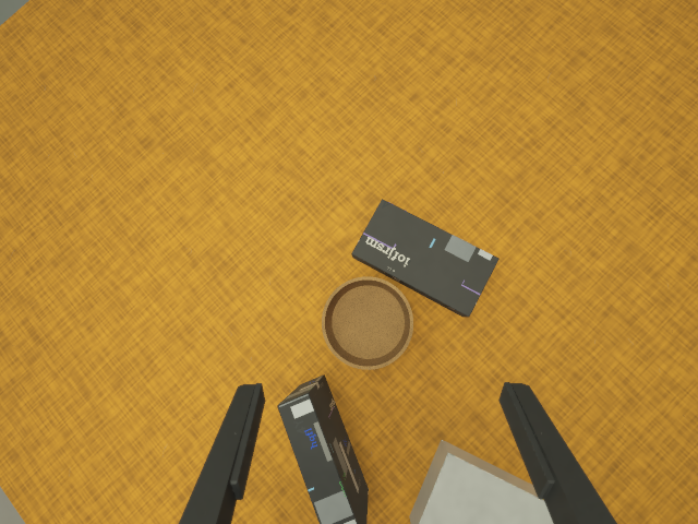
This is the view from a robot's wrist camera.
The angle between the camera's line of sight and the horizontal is 81 degrees.
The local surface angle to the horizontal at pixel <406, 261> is 0 degrees.
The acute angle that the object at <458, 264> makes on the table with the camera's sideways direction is 29 degrees.
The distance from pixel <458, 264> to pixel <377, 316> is 11 cm.
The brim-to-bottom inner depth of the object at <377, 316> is 4 cm.
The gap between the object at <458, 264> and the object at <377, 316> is 1 cm.
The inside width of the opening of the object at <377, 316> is 9 cm.
